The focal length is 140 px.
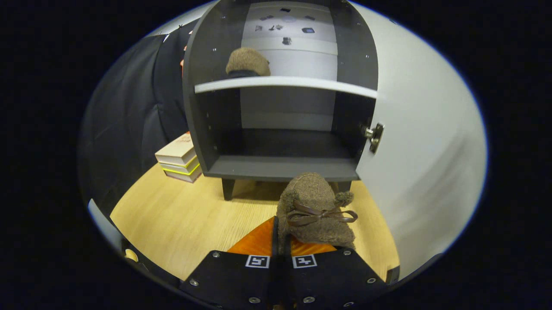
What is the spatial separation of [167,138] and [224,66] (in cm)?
77.7

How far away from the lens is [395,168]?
15.0 centimetres

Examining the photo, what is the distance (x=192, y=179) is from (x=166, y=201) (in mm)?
132

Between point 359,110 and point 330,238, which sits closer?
point 330,238

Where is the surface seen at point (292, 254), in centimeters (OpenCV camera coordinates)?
(0.9, 7.3, 7.5)

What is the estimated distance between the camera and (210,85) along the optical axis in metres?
0.179

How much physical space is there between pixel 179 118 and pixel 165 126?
0.413ft

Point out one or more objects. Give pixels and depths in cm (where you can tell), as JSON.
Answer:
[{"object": "fuzzy brown shoe", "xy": [317, 211]}, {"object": "wooden floor", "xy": [181, 219], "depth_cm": 26.9}, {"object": "shelf", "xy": [284, 82], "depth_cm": 17.9}, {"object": "shoe cabinet", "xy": [280, 165], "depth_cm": 29.7}]

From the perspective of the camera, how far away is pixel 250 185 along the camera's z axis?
40.7 cm

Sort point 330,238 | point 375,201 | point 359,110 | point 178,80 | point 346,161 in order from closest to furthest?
point 330,238
point 375,201
point 359,110
point 346,161
point 178,80

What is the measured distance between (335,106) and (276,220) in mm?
431

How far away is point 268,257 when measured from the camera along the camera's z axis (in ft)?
0.216

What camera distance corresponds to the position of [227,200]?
0.349 m

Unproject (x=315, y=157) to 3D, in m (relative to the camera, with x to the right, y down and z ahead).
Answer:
(0.084, -0.008, 0.324)

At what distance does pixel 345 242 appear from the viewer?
0.268ft

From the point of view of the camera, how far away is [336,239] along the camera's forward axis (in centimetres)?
8.5

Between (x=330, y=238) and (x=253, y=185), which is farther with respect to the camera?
(x=253, y=185)

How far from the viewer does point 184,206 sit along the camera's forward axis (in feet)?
1.023
